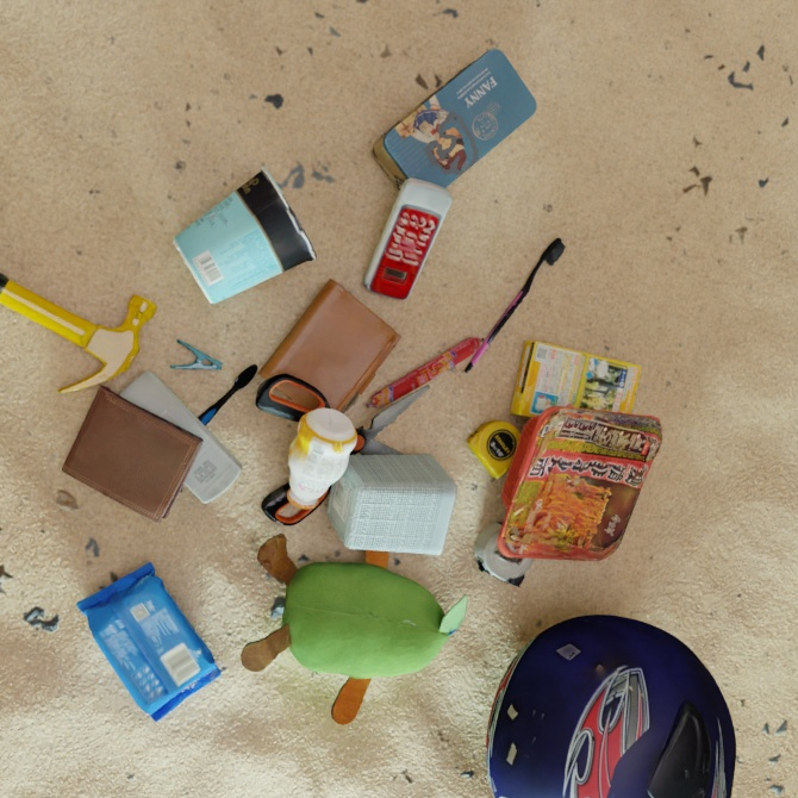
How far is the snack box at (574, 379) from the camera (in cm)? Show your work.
Edges: (517, 376), (634, 403)
True size ≈ 13.8 cm
Size in pixels = √((634 − 517)² + (403 − 376)²) = 120 px
Focal length ≈ 1090 px
Distance from the camera = focal length × true size ÷ size in pixels = 1090 × 13.8 ÷ 120 = 125.3 cm
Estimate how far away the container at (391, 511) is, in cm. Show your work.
Edges: (326, 504), (454, 504)
True size ≈ 13.8 cm
Size in pixels = 454 − 326 = 128 px
Distance from the camera = focal length × true size ÷ size in pixels = 1090 × 13.8 ÷ 128 = 117.5 cm
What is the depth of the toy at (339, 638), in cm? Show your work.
Edges: (257, 552), (438, 654)
True size ≈ 22.7 cm
Size in pixels = √((438 − 257)² + (654 − 552)²) = 208 px
Distance from the camera = focal length × true size ÷ size in pixels = 1090 × 22.7 ÷ 208 = 119.0 cm
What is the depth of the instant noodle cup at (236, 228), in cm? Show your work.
Edges: (189, 271), (293, 212)
True size ≈ 12.3 cm
Size in pixels = √((293 − 189)² + (271 − 212)²) = 120 px
Distance from the camera = focal length × true size ÷ size in pixels = 1090 × 12.3 ÷ 120 = 111.7 cm
